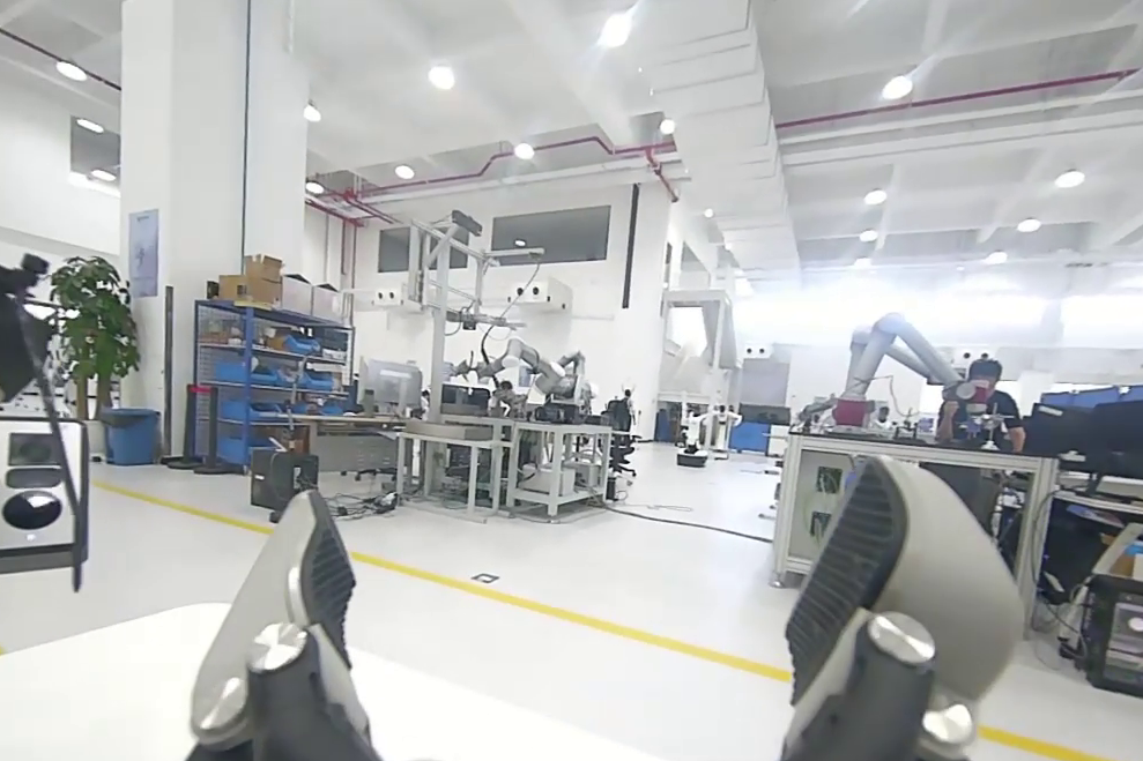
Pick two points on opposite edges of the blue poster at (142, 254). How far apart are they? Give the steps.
Real size ≈ 71.1 cm
Edges: (142, 297), (144, 210)
Size in the image = sqrt((144 - 142)^2 + (297 - 210)^2) = 87 px
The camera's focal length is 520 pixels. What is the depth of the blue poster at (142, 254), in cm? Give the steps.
Distance = focal length * real size / size in the image = 520 * 71.1 / 87 = 425.0 cm
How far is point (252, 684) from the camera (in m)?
0.072
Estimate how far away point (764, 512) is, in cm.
490.3
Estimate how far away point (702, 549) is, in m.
3.785
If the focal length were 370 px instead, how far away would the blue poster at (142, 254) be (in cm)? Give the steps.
Distance = focal length * real size / size in the image = 370 * 71.1 / 87 = 302.4 cm
